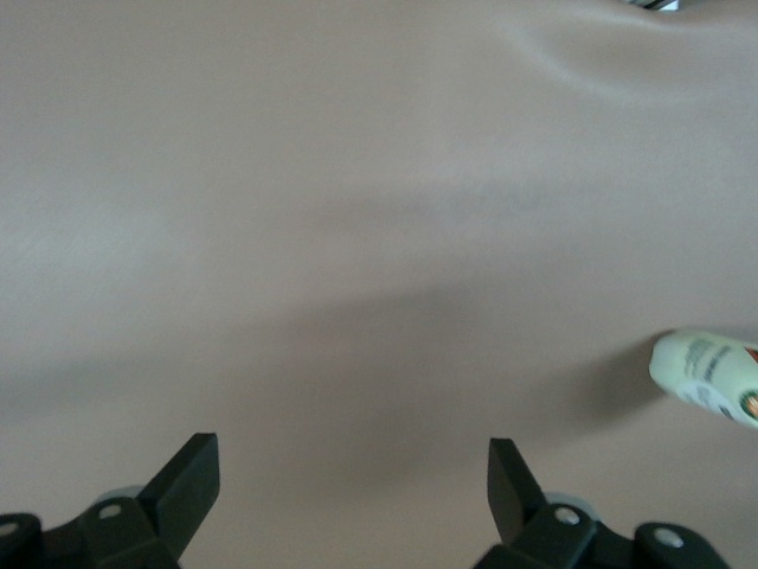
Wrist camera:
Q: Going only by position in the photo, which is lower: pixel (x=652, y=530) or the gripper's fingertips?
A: Pixel (x=652, y=530).
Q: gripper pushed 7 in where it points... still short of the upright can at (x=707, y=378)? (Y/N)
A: Y.
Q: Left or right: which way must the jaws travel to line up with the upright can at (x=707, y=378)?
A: Right.
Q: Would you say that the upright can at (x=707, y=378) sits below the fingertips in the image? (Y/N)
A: N.
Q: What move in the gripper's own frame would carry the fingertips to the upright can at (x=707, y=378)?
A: Right by 12.4 in, down by 1.7 in, forward by 10.2 in.
